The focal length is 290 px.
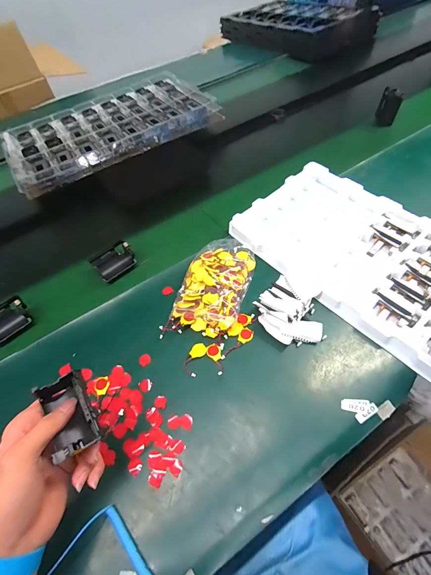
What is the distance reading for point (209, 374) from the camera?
0.398 meters

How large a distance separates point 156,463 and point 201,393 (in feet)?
0.306

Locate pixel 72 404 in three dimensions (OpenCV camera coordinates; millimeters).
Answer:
(-144, 117, 294)

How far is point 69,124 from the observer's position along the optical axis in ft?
2.535

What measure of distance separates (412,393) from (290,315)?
19.94 inches

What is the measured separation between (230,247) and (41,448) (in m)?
0.360

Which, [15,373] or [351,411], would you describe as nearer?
[351,411]

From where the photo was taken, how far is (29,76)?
3.397 feet

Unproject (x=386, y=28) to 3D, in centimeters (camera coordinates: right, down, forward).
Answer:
(75.3, -114.1, 129.5)

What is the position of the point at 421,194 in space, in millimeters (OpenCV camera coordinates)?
(440, -199, 626)

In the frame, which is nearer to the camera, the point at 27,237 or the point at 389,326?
the point at 389,326

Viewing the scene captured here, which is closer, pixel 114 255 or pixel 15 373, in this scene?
pixel 15 373

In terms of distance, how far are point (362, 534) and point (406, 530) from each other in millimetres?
258

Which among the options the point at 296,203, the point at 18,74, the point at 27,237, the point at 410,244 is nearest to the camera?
the point at 410,244

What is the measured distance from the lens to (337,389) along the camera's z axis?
0.379 m

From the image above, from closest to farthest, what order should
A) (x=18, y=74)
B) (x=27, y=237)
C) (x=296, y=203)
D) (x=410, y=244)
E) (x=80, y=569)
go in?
(x=80, y=569)
(x=410, y=244)
(x=296, y=203)
(x=27, y=237)
(x=18, y=74)

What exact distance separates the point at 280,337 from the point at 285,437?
0.407ft

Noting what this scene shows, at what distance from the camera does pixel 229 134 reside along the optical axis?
2.398 ft

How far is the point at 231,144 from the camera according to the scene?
0.735 meters

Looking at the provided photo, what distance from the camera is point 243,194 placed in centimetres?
61.2

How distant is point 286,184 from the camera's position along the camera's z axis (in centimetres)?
58.3

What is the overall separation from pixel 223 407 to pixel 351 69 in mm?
1294

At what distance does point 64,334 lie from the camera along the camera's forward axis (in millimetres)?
445
